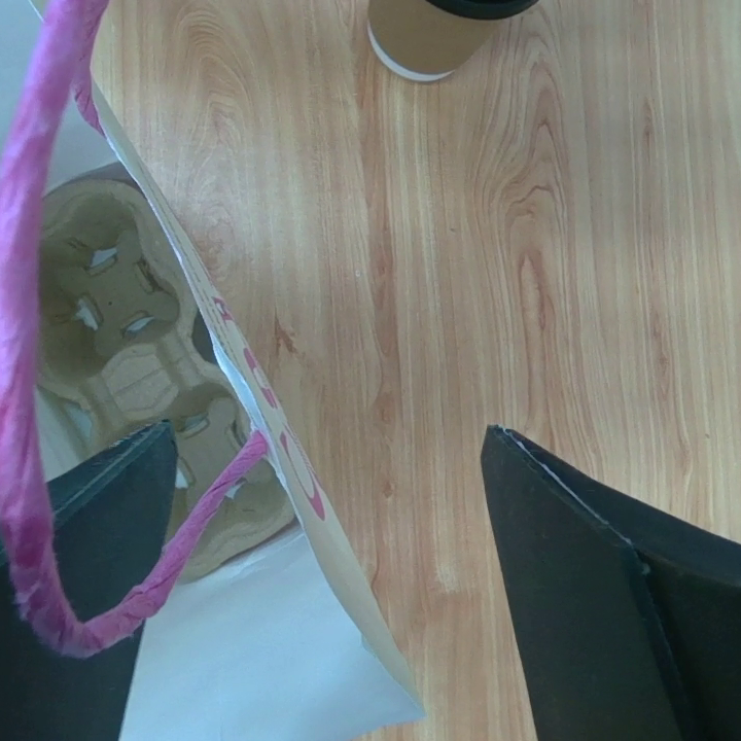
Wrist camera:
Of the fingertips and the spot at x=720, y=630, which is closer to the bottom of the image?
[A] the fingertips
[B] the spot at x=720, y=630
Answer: B
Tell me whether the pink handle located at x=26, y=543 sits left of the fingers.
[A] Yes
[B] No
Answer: A
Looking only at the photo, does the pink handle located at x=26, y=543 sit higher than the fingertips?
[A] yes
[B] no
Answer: B
